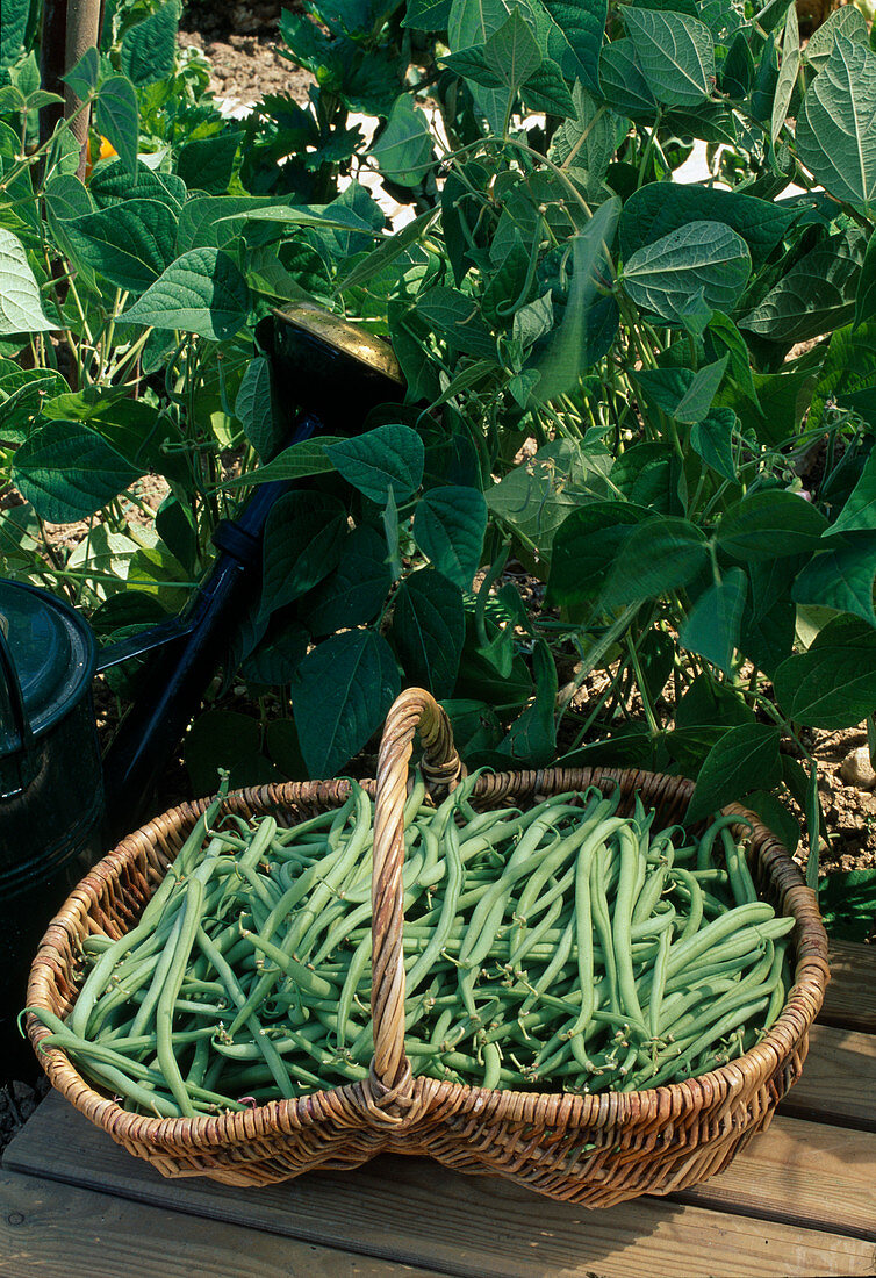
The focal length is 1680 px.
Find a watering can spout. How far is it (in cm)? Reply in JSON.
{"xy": [234, 578], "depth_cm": 117.5}
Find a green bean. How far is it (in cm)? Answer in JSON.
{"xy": [625, 923], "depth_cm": 94.5}
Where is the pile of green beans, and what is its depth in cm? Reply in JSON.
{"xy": [481, 955], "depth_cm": 92.8}
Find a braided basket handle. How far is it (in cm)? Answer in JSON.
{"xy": [390, 880], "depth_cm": 85.1}
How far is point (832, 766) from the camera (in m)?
1.390
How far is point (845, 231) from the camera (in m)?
1.047
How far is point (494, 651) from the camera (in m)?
1.173
